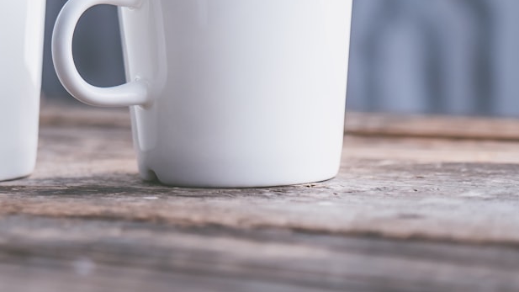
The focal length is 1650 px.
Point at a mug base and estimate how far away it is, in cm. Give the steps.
Location: (235, 180)
Opposite edges: (142, 178), (334, 177)
Apparent span = sqrt((334 - 142)^2 + (178 - 177)^2) = 192 px
Physical span: about 7.0 cm
Depth = focal length * physical span / apparent span = 1650 * 7.0 / 192 = 60.2 cm
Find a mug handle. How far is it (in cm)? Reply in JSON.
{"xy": [67, 55], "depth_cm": 60.0}
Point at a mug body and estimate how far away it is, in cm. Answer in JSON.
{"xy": [238, 67], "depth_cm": 59.7}
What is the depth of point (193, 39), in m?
0.599
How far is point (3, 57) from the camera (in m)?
0.623
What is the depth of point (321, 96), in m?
0.609
